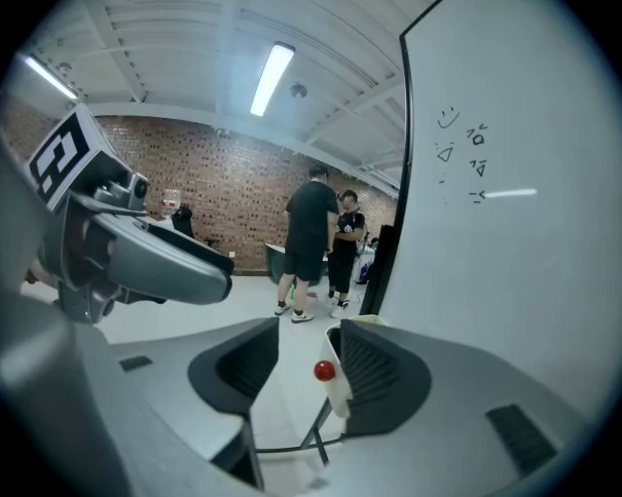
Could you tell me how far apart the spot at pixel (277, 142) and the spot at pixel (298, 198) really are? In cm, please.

Approximately 186 cm

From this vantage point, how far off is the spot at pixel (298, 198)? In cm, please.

Approximately 143 cm

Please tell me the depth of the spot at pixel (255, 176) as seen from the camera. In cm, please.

Approximately 245 cm

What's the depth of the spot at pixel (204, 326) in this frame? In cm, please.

Approximately 132 cm

